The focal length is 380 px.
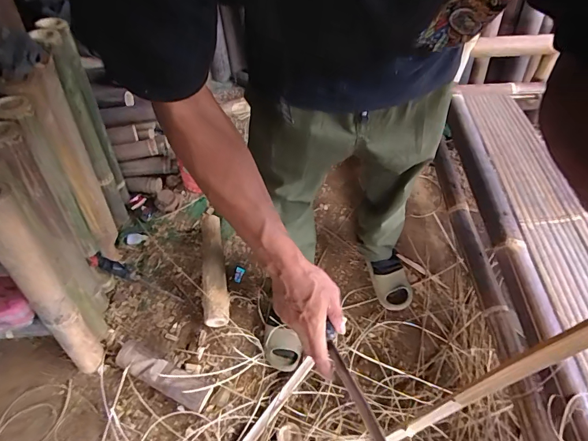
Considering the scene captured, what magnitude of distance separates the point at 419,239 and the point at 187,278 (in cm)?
78.5

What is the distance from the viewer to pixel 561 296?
852 mm

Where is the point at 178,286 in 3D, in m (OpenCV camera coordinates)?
(-0.362, 0.208, 1.207)

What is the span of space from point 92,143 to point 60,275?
1.402 ft

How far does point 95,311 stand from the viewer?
108.9 cm

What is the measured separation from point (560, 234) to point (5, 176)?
1221mm

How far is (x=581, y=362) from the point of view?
76.8 centimetres

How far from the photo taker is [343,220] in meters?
1.35

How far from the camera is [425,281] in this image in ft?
3.99

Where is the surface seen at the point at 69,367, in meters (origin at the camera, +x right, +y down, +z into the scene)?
(-0.619, 0.407, 1.059)

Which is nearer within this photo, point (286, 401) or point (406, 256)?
point (286, 401)

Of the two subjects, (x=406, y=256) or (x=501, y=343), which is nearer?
(x=501, y=343)

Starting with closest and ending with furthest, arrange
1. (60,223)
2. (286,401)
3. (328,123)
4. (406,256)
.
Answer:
(328,123) → (60,223) → (286,401) → (406,256)

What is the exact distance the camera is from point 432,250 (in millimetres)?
1279

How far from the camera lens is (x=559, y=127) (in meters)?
0.32

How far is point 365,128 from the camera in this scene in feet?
2.18

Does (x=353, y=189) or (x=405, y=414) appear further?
(x=353, y=189)

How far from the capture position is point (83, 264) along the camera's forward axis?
102.7 cm

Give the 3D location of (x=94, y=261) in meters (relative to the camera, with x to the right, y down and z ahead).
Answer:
(-0.565, 0.115, 1.086)

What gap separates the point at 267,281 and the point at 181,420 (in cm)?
44.8

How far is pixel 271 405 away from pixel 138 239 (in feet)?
2.27

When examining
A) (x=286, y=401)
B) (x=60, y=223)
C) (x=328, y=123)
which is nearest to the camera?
(x=328, y=123)

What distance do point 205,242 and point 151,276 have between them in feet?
0.65
